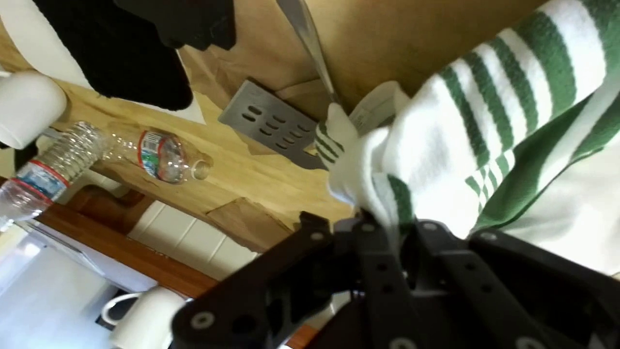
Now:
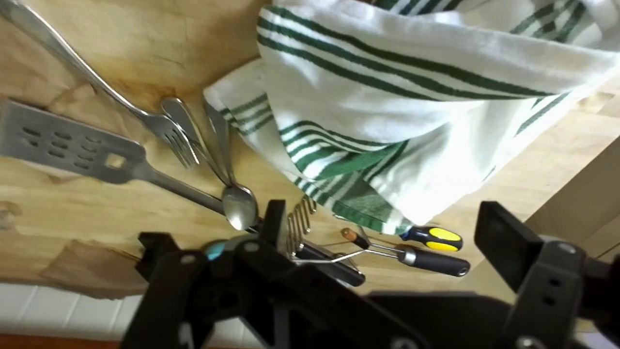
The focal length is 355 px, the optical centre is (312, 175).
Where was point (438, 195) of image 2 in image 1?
out of view
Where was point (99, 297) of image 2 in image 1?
[241, 244]
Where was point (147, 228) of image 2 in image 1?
[310, 209]
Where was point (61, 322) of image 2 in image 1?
[210, 257]
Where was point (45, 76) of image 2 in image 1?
[287, 63]
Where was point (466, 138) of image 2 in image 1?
out of view
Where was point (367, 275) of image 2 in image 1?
hidden
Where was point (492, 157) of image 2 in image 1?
out of view
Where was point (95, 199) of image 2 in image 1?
[277, 173]
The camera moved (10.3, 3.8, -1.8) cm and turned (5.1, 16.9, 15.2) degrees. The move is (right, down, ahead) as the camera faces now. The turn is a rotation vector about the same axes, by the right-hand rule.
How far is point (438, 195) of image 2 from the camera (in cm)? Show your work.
Match in image 1: out of view, so can't triangulate
Depth ≈ 32.9 cm
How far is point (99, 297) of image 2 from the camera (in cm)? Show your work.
Match in image 1: (241, 244)
Lens distortion: small
With the camera's turn undone = (241, 244) rotated by (-5.1, -16.9, -15.2) degrees = (149, 320)
Disparity in x = 149 - 99 = 50 px
Pixels from centre = 149 - 312 = -163 px
Depth = (focal length · move right - pixels from centre · move ahead) / disparity = (355 · 10.3 - (-163) · (-1.8)) / 50 = (3656.5 - 293.4) / 50 = 3363.1 / 50 = 67.3 cm
